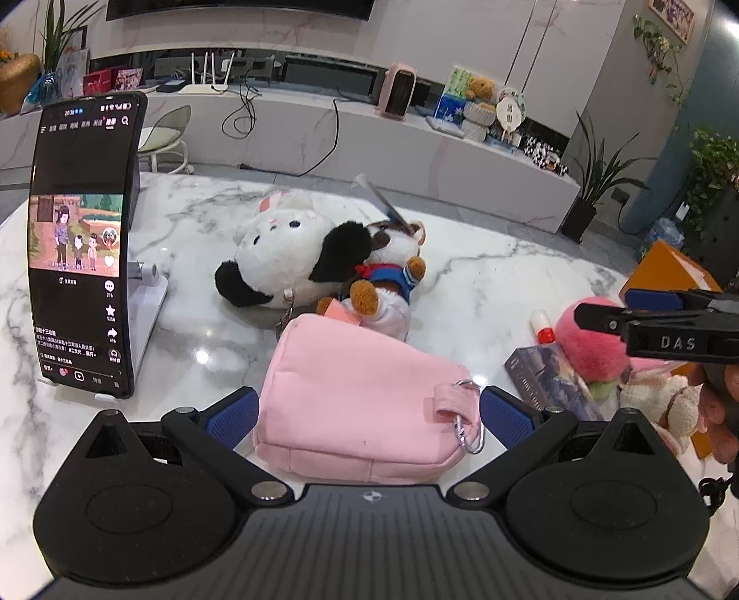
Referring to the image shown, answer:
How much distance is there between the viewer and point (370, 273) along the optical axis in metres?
0.236

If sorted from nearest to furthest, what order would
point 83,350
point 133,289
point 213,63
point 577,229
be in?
1. point 83,350
2. point 133,289
3. point 213,63
4. point 577,229

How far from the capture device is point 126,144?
0.119 metres

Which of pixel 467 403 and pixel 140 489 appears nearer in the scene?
pixel 140 489

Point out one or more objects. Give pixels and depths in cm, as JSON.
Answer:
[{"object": "soft pink fabric pouch", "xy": [360, 406], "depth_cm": 16.9}]

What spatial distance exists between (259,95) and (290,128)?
0.197 metres

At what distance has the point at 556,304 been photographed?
1.223 feet

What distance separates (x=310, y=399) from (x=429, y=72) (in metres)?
1.596

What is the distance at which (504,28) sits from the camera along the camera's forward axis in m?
1.095

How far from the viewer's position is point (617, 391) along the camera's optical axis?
291mm

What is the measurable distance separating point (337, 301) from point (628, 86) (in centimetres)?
216.0

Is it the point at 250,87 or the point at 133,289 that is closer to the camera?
the point at 133,289

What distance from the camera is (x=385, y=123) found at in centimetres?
121.4

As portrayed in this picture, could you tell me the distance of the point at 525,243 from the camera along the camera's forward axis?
46.6 cm

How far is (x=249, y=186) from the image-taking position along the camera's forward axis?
387 mm

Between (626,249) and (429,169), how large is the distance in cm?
171.2

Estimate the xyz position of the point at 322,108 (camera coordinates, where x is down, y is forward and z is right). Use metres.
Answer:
(-0.763, 1.147, -0.190)

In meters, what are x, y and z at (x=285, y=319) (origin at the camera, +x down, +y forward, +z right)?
(0.008, 0.245, -0.062)
